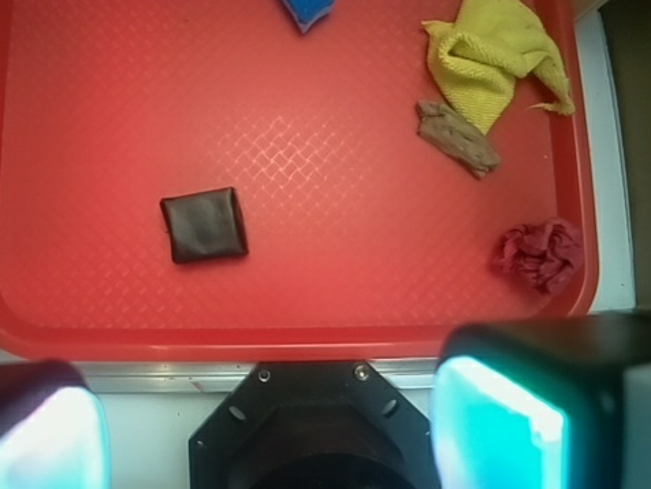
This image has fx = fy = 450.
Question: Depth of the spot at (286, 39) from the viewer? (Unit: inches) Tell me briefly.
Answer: Around 11.9 in.

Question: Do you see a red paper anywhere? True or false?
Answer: True.

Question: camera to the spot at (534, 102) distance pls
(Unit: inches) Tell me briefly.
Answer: Close to 12.7 in.

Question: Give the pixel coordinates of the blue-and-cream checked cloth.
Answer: I can't spot any blue-and-cream checked cloth.

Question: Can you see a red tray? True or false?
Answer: True.

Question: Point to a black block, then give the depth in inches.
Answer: (205, 226), 10.9 in

